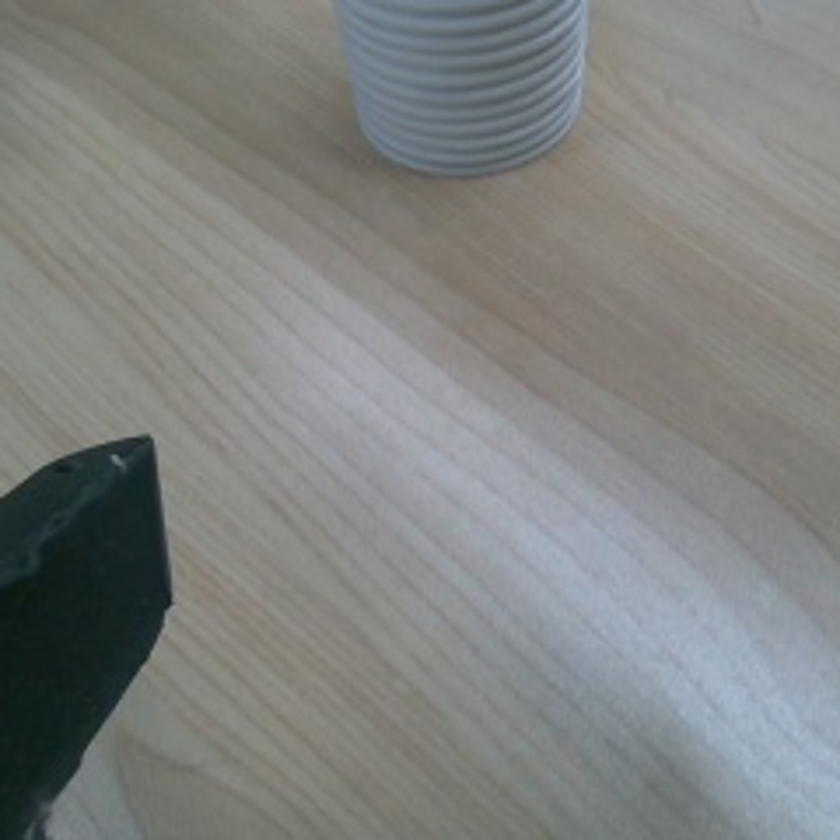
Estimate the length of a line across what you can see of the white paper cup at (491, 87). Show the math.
Physical span: about 6.7 cm
Edge pixels: (355, 87), (582, 87)
Span in the image = 582 - 355 = 227 px
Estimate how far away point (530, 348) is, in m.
0.196
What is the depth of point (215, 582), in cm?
17.1
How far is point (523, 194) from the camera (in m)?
0.224
